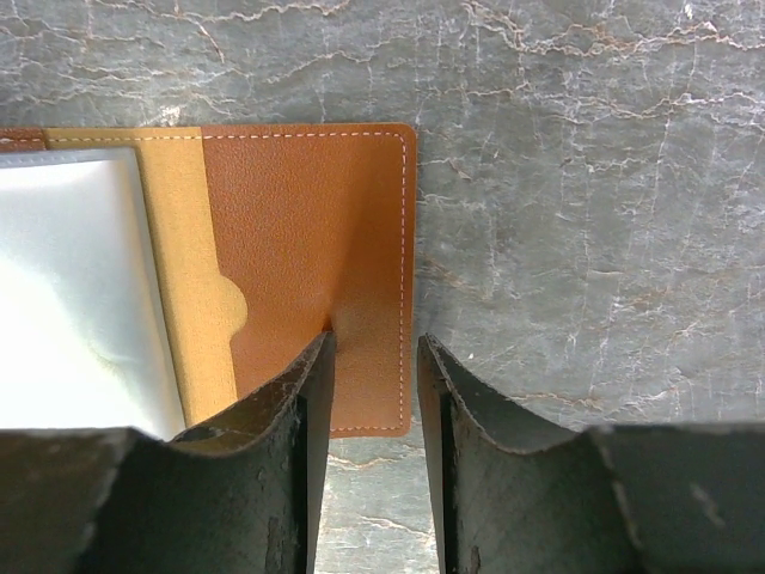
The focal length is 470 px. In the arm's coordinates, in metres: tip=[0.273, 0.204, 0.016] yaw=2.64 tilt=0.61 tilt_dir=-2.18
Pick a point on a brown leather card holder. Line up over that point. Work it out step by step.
Brown leather card holder: at (282, 224)
Going straight down, the gripper lands at: (372, 339)
Offset right in the image ≈ -0.027 m
Offset up in the image ≈ 0.039 m
Image right, in the arm's axes = (cos(yaw), sin(yaw)) = (cos(2.64), sin(2.64)) = (-0.877, 0.481)
Image up, in the arm's axes = (-sin(yaw), cos(yaw)) = (-0.481, -0.877)
Move = offset right × image right + offset up × image up = -0.027 × (-0.877, 0.481) + 0.039 × (-0.481, -0.877) = (0.005, -0.047) m
New position = tip + move = (0.273, 0.204) + (0.005, -0.047) = (0.278, 0.157) m
Distance to move = √(0.005² + (-0.047)²) = 0.047 m
Lined up before moving (within 0.02 m)? 0.047 ≥ 0.02, so no
